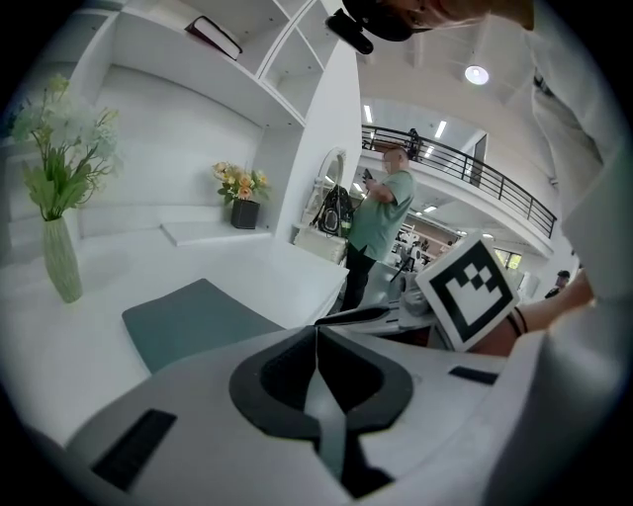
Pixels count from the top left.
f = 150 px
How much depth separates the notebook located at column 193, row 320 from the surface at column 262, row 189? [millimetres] 317 mm.
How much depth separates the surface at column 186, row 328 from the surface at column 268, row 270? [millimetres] 242 mm.
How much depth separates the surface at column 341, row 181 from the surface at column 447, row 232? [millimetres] 2719 mm.
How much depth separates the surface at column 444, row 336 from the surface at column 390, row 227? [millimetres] 1007 mm.
